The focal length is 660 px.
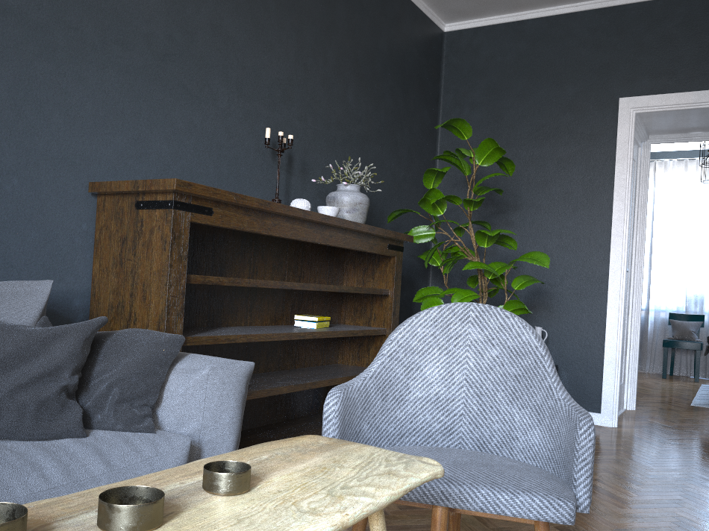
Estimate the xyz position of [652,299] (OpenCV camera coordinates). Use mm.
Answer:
(3892, 444, 8637)

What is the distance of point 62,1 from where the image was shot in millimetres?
2405

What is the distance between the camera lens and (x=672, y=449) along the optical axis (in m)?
3.91

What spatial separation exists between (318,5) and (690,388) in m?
5.80

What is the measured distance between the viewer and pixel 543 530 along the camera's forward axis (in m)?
1.56

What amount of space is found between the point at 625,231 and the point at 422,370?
10.6 feet

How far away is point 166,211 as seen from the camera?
7.68ft

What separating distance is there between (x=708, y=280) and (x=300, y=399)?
6.65 metres

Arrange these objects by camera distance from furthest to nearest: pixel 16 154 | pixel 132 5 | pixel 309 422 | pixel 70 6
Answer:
1. pixel 309 422
2. pixel 132 5
3. pixel 70 6
4. pixel 16 154

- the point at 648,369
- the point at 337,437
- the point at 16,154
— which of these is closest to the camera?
the point at 337,437

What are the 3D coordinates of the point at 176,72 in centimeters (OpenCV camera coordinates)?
(-77, -84, 289)

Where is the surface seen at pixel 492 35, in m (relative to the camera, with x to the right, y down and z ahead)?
(1.07, -1.78, 5.17)

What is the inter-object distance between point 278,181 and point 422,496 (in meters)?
2.13

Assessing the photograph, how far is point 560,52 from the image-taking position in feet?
16.1

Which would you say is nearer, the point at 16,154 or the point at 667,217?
the point at 16,154

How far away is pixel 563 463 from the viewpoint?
1.58 metres

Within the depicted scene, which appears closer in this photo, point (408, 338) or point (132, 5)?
point (408, 338)

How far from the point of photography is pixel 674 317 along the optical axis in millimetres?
8405

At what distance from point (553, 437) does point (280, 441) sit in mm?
790

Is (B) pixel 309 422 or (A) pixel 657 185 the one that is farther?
(A) pixel 657 185

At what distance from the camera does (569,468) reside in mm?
1521

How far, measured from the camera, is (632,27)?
4655 millimetres

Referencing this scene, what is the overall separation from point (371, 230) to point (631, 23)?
2.66 m
